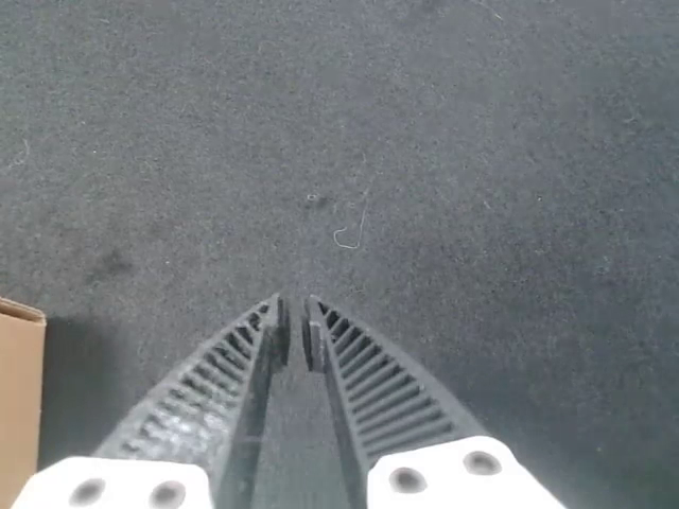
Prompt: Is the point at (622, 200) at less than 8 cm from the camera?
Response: no

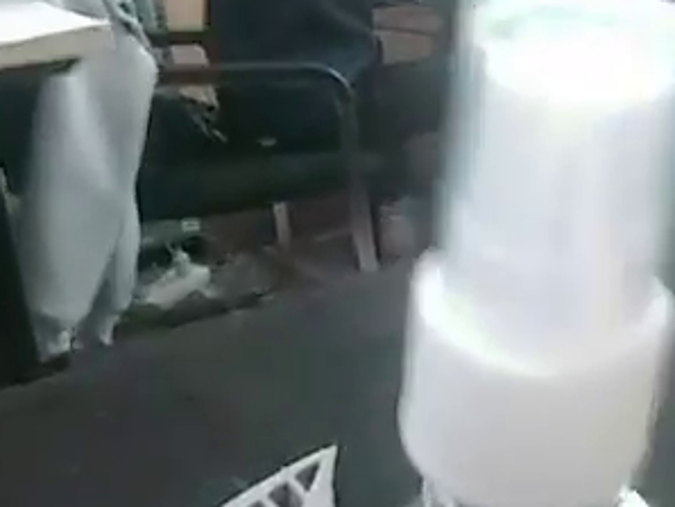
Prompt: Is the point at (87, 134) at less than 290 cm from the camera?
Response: yes

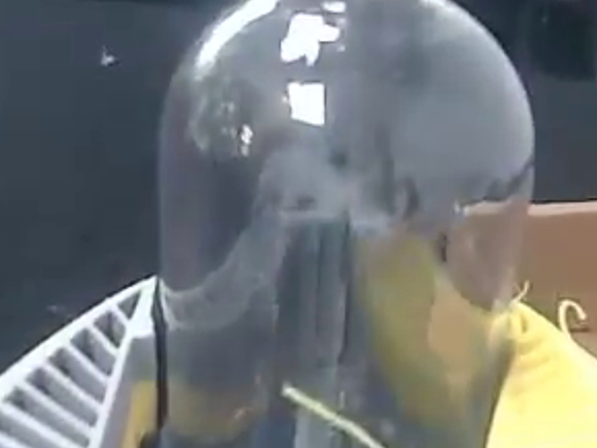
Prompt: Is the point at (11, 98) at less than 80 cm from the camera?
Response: yes

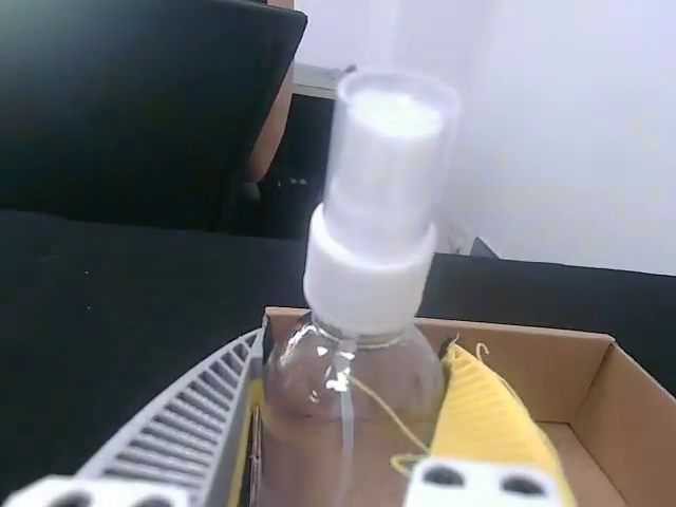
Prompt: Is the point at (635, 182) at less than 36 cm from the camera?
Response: no

